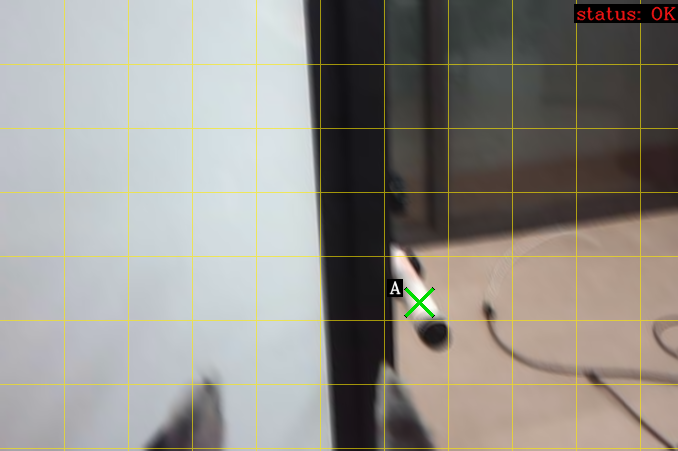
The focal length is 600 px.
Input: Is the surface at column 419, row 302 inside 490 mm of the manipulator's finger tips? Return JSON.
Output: {"answer": true}
